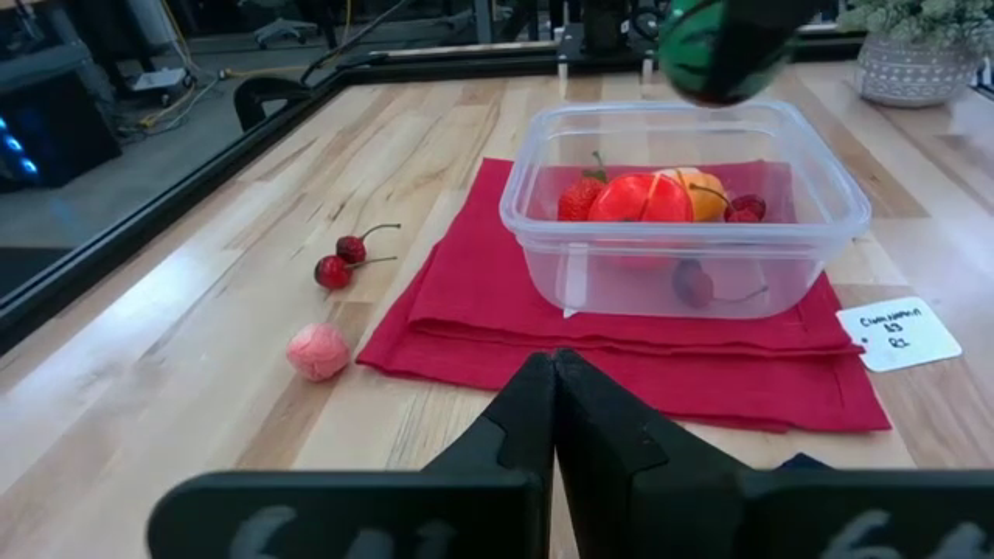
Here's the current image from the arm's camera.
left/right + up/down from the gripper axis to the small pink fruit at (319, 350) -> The in-plane displacement from the gripper axis to the small pink fruit at (319, 350) amounts to 10.5 cm left and 6.6 cm down.
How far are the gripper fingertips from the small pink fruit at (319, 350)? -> Right now, the small pink fruit at (319, 350) is 18.4 cm from the gripper tips.
